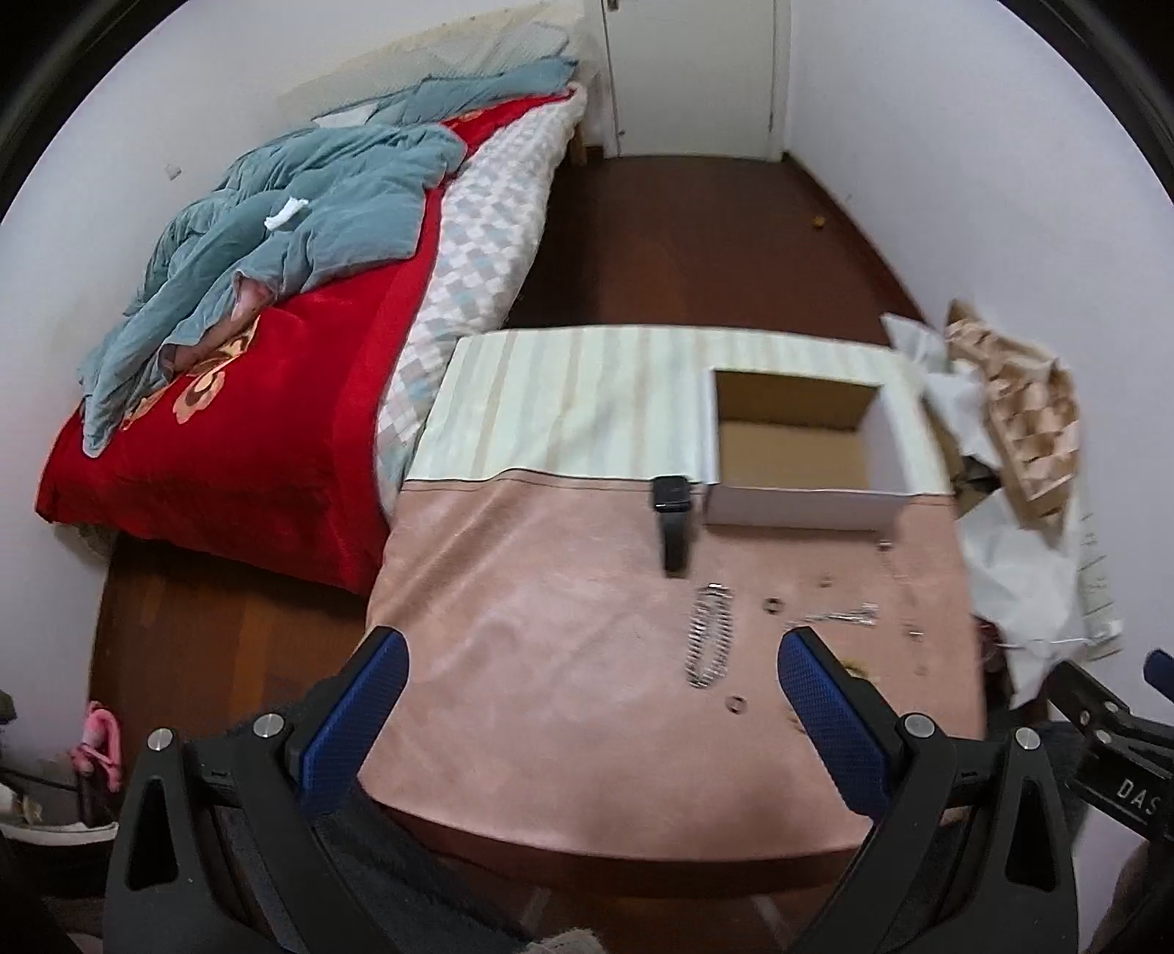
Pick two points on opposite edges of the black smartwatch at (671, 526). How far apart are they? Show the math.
Actual size ≈ 8.0 cm
Edges: (671, 475), (671, 573)
Size in pixels = 573 - 475 = 98 px
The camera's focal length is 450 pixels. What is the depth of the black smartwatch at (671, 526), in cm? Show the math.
Distance = focal length × actual size / size in pixels = 450 × 8.0 / 98 = 36.7 cm
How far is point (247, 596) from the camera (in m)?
0.887
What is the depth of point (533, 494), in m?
0.411
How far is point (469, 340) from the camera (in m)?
0.533
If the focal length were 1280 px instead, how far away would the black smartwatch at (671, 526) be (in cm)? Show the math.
Distance = focal length × actual size / size in pixels = 1280 × 8.0 / 98 = 104.5 cm
